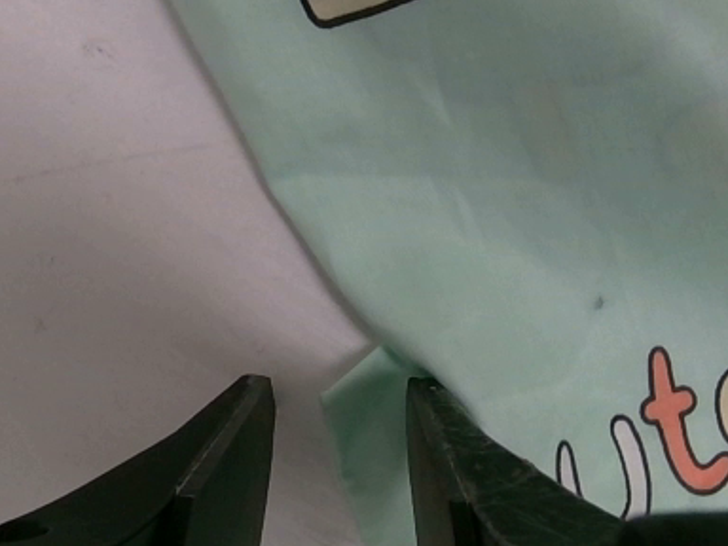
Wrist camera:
pixel (283,36) vs pixel (480,448) nearer - pixel (480,448)
pixel (315,21) depth (from camera) - 14.6 centimetres
viewer distance to pixel (685,139) - 15.1 centimetres
pixel (230,361) ↔ pixel (93,273) distance - 3.2 centimetres
pixel (93,273) camera distance - 14.7 centimetres
measured depth of pixel (230,361) - 14.9 centimetres
pixel (685,139) / pixel (491,251) distance - 4.5 centimetres
